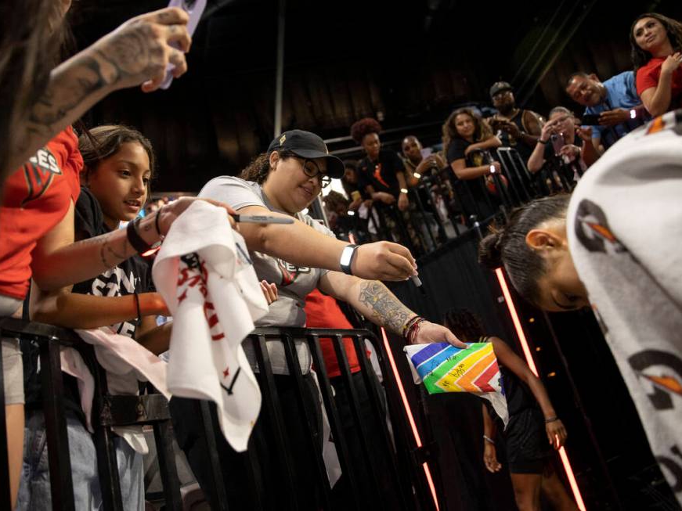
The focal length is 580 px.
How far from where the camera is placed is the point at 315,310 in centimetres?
301

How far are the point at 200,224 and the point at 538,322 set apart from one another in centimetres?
446

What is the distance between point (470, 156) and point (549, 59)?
519 cm

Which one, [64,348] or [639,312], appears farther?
[64,348]

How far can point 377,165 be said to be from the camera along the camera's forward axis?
672 cm

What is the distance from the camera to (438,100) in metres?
11.0

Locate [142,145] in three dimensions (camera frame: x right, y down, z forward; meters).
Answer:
(-0.75, -0.42, 2.19)

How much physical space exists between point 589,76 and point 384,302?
3.50 meters

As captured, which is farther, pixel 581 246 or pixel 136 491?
pixel 136 491

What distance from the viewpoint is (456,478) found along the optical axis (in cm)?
575

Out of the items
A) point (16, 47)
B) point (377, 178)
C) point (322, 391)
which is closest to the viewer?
point (16, 47)

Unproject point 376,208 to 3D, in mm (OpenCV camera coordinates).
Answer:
(412, -548, 6729)

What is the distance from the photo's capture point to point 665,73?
3917 mm

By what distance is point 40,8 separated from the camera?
1.18 metres

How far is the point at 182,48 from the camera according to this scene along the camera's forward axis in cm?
141

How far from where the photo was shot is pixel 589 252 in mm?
1278

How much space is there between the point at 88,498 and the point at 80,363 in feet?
1.24

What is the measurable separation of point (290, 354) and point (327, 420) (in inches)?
16.2

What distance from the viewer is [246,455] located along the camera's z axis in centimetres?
181

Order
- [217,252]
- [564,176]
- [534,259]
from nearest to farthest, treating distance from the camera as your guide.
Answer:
[217,252] → [534,259] → [564,176]

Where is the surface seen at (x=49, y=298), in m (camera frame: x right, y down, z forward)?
(-0.82, 0.12, 1.62)

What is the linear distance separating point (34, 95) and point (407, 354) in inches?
78.1
